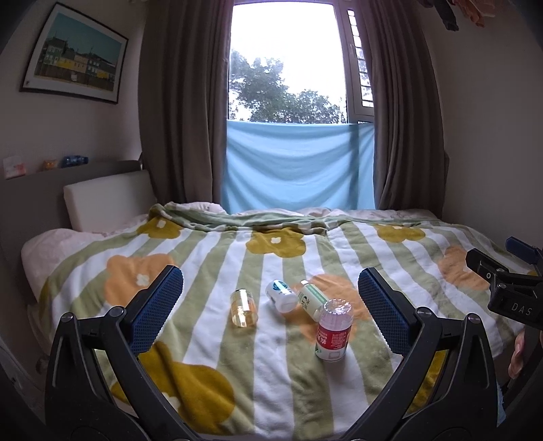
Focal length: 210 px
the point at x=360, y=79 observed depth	1.217 m
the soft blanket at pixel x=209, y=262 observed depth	0.688 m
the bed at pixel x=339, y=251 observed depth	0.759 m
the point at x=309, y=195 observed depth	1.425 m
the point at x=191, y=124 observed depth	1.103 m
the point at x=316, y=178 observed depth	1.401 m
